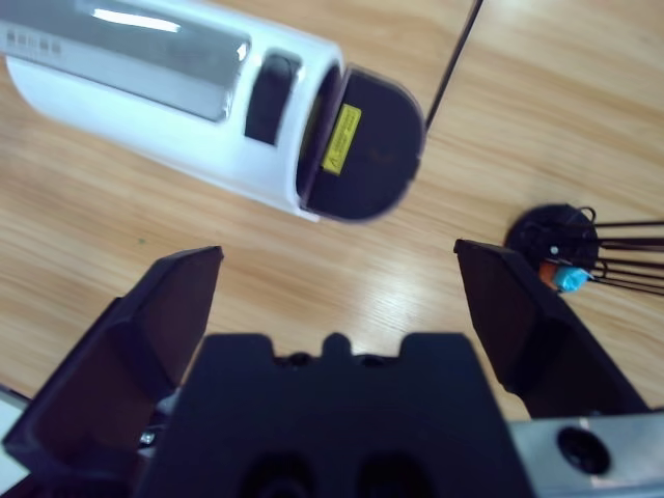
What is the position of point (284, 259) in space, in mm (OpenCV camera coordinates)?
(-71, -4, 394)

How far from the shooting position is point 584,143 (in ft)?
1.203

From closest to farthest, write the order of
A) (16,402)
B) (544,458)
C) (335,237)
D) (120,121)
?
1. (544,458)
2. (120,121)
3. (335,237)
4. (16,402)

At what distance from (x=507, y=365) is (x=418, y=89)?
1.220ft

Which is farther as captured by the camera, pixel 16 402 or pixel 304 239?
pixel 16 402

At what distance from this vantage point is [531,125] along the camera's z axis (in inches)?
14.45

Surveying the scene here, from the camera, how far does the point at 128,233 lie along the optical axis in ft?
1.307

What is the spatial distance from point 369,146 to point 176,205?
290 mm

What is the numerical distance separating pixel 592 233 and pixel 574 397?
0.393m

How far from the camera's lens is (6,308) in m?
0.414

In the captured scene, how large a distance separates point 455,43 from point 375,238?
24.8 centimetres

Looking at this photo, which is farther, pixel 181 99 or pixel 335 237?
pixel 335 237

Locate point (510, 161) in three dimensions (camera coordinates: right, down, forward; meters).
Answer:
(0.207, -0.123, 0.372)

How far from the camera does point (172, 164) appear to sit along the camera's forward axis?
23.0cm

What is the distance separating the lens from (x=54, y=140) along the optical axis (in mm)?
391

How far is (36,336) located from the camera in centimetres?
41.6

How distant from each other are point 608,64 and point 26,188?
29.70 inches

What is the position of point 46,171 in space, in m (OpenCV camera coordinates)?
(-0.386, -0.120, 0.395)

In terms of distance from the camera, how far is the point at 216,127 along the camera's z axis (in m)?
0.170

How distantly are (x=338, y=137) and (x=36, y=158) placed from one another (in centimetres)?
44.0

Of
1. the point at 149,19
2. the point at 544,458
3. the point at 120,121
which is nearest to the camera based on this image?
the point at 544,458

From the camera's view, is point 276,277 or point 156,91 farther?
point 276,277

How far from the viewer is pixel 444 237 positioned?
38.4 centimetres
